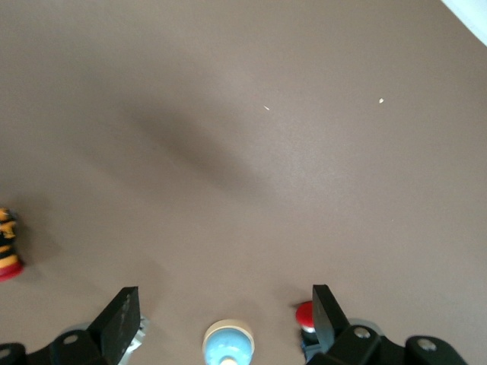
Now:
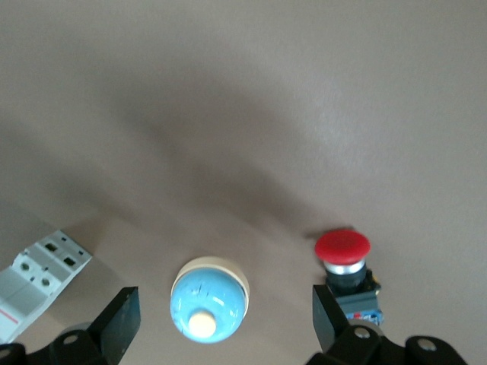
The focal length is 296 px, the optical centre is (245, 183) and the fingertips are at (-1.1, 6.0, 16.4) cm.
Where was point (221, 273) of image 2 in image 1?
[237, 331]
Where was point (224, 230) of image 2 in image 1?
[239, 302]
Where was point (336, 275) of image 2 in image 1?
[308, 333]
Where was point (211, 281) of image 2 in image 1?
[232, 337]
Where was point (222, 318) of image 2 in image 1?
[239, 361]
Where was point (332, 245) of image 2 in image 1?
[305, 313]
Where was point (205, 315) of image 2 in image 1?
[230, 359]
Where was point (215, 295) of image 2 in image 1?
[234, 346]
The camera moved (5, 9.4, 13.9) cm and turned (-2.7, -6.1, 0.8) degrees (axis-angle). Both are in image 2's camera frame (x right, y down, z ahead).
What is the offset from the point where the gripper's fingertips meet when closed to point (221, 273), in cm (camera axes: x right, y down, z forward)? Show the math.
Match in image 1: (237, 331)
Lens distortion: small
Without the rotation = (237, 331) rotated by (2.7, 6.1, -0.8) degrees = (270, 314)
Shift in x = 270 - 221 = 49 px
Pixels from centre = 270 - 245 = 25 px
Depth = (focal length × move right - pixels from centre × move ahead) / shift = (296 × 5 - 25 × 13.9) / 49 = (1480 - 347.5) / 49 = 1132.5 / 49 = 23.1 cm
Right of the camera = (x - centre x) × depth / focal length = (221 - 245) × 23.1 / 296 = -1.9 cm
Down from the camera = (y - centre y) × depth / focal length = (273 - 183) × 23.1 / 296 = 7.0 cm
From the fingertips = (right, down, depth) - fingertips = (-1.9, 7.0, 23.1) - (-1.1, 6.0, 16.4) = (-0.8, 1.0, 6.7) cm
Between the fingers? no
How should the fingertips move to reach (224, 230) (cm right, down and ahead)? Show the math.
Match in image 1: (239, 302)
Lens distortion: small
Without the rotation = (239, 302) rotated by (2.7, 6.1, -0.8) degrees = (272, 286)
Shift in y = 286 - 230 = 56 px
Pixels from centre = 286 - 183 = 103 px
Depth = (focal length × move down - pixels from centre × move ahead) / shift = (296 × 9.4 - 103 × 13.9) / 56 = (2782.4 - 1431.7) / 56 = 1350.7 / 56 = 24.1 cm
Right of the camera = (x - centre x) × depth / focal length = (224 - 245) × 24.1 / 296 = -1.7 cm
Down from the camera = (y - centre y) × depth / focal length = (230 - 183) × 24.1 / 296 = 3.8 cm
From the fingertips = (right, down, depth) - fingertips = (-1.7, 3.8, 24.1) - (-1.1, 6.0, 16.4) = (-0.6, -2.2, 7.7) cm
Between the fingers? no
